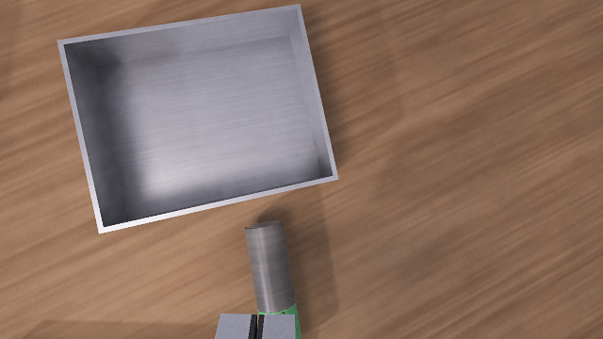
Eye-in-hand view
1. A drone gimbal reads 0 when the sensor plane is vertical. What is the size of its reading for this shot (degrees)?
82°
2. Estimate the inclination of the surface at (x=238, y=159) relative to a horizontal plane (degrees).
0°
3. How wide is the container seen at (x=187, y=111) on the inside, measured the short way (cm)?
8.3 cm
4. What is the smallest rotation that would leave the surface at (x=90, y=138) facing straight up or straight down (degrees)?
90°
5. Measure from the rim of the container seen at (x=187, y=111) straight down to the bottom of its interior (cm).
3.1 cm
